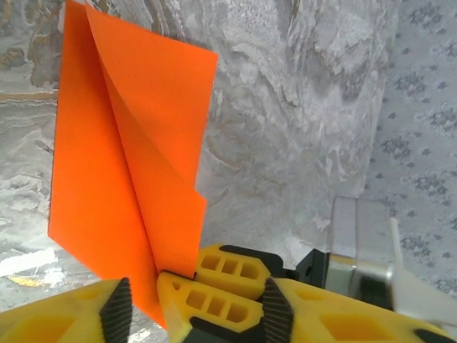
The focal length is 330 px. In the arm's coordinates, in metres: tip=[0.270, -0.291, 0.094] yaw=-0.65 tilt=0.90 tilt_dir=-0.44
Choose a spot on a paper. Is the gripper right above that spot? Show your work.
Paper: at (127, 209)
Where the gripper would land: (52, 221)
Gap right in the picture ≈ 0.039 m
Gap up in the picture ≈ -0.007 m, ignoring height (the point only appears above the landing spot because of the viewpoint)
Picture right, in the arm's axes = (cos(yaw), sin(yaw)) = (cos(-0.65), sin(-0.65)) = (0.796, -0.605)
Picture up, in the arm's axes = (-sin(yaw), cos(yaw)) = (0.605, 0.796)
Move = gap right × picture right + gap up × picture up = 0.039 × (0.796, -0.605) + (-0.007) × (0.605, 0.796) = (0.027, -0.029) m
Goal = tip + move = (0.270, -0.291) + (0.027, -0.029) = (0.297, -0.320) m
Length of the move = √(0.027² + (-0.029)²) = 0.040 m
Lined up (within 0.02 m)? 0.040 ≥ 0.02, so no
